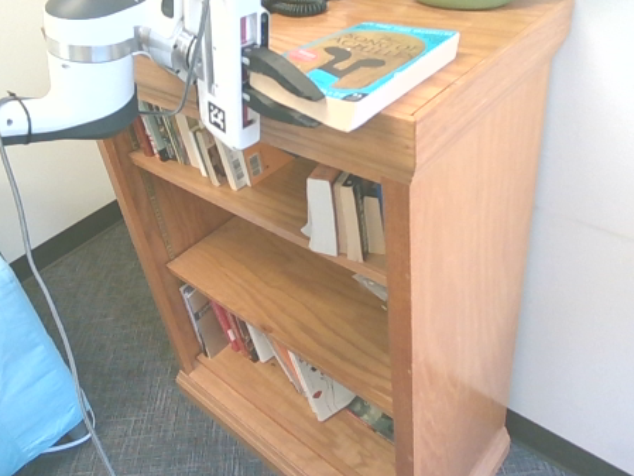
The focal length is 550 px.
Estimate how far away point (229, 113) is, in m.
0.610
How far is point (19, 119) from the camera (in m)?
0.590
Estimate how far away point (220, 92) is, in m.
0.604
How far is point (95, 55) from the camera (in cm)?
58.9
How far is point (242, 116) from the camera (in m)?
0.604
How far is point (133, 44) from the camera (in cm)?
62.1
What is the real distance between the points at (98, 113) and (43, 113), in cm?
5.8
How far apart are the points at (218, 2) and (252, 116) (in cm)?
14.0
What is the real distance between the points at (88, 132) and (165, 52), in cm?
13.1
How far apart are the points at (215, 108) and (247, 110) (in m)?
0.041
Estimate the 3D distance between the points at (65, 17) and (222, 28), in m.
0.165
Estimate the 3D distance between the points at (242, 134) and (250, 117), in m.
0.023
